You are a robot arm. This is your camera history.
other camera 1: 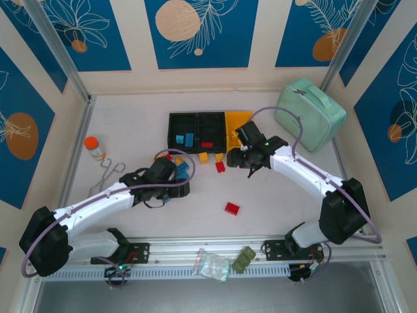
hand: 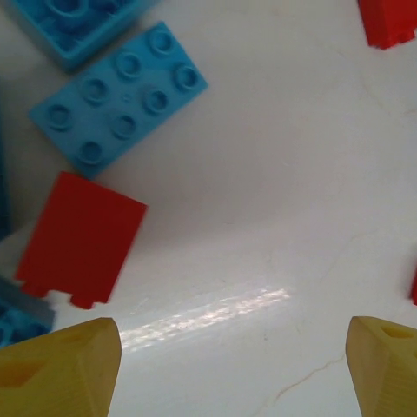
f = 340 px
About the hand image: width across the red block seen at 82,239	31 mm.
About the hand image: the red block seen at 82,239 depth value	116 mm.
